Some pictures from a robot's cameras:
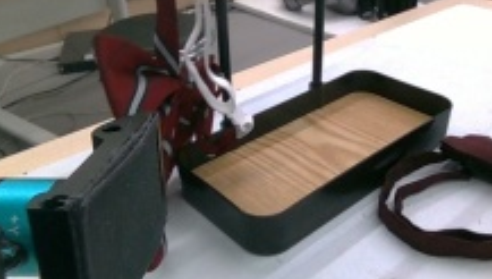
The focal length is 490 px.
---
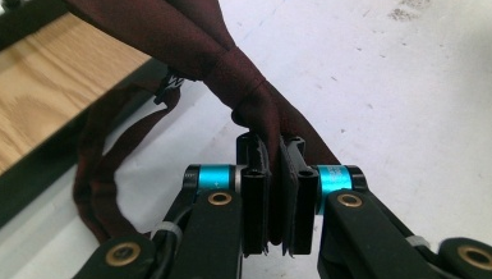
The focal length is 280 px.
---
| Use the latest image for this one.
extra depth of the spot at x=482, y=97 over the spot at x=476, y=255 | 16.0 cm. |
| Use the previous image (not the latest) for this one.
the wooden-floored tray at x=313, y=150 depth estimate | 35.7 cm. |
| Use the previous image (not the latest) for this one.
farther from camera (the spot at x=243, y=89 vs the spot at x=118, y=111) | The spot at x=243, y=89. |
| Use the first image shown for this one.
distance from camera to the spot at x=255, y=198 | 31.5 cm. |
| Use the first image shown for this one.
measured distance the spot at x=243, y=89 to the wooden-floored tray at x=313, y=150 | 13.9 cm. |
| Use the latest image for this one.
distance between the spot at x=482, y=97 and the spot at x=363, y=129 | 10.7 cm. |
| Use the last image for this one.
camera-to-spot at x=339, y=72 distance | 21.3 cm. |
